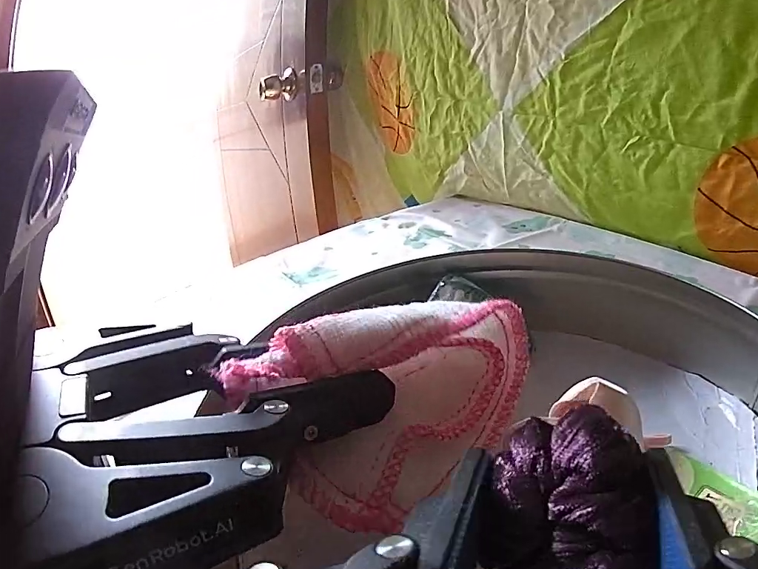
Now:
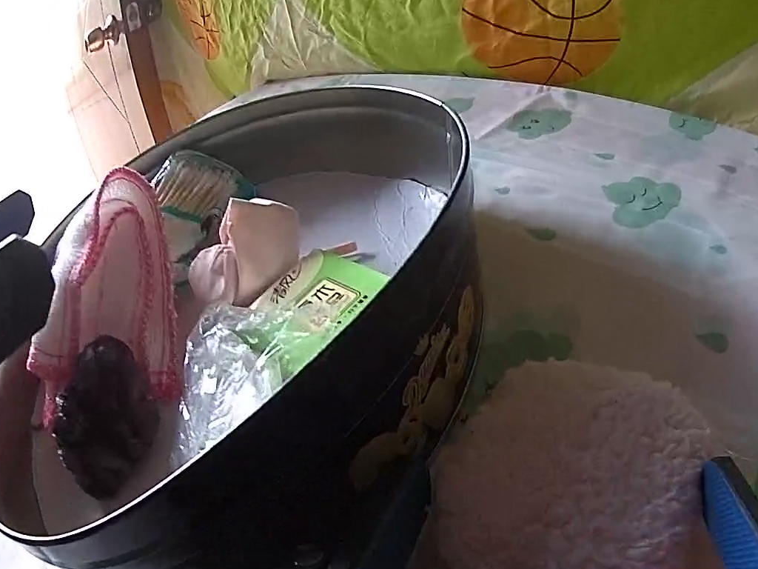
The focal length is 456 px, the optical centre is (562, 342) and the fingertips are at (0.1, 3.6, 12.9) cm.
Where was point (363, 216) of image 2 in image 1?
[656, 403]
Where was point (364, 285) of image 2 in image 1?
[738, 497]
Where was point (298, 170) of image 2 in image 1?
[562, 329]
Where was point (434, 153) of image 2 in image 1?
[729, 357]
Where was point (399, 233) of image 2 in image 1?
[704, 432]
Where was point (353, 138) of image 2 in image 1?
[635, 317]
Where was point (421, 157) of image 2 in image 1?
[709, 355]
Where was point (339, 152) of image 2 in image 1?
[613, 325]
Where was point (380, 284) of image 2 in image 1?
[757, 501]
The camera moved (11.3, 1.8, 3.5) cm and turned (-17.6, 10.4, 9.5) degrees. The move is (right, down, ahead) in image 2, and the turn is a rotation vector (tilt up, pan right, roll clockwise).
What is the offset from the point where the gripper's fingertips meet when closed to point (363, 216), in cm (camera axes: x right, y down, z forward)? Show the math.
In image 1: (656, 403)
Lens distortion: too large to triangulate
Depth by eye ≈ 22.0 cm
Right of the camera ≈ -10.6 cm
Down from the camera ≈ -6.7 cm
From the fingertips = (right, down, depth) − fingertips = (-10.6, -6.7, 22.0) − (0.1, 3.6, 12.9) = (-10.7, -10.3, 9.1) cm
Between the fingers? no
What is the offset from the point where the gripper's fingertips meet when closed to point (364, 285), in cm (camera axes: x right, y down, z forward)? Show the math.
In image 1: (738, 497)
Lens distortion: too large to triangulate
Depth by eye ≈ 14.3 cm
Right of the camera ≈ -6.7 cm
Down from the camera ≈ -1.9 cm
From the fingertips = (right, down, depth) − fingertips = (-6.7, -1.9, 14.3) − (0.1, 3.6, 12.9) = (-6.8, -5.5, 1.4) cm
Between the fingers? no
